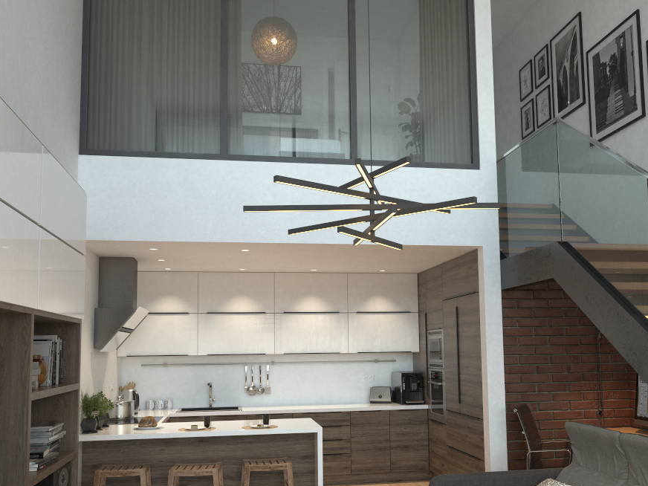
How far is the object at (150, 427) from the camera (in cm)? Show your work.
Edges: (133, 427), (164, 426)
Physical span ≈ 26.3 cm
Span in pixels = √((164 - 133)² + (427 - 426)²) = 31 px
Focal length ≈ 660 px
Depth = focal length × physical span / span in pixels = 660 × 26.3 / 31 = 559.9 cm
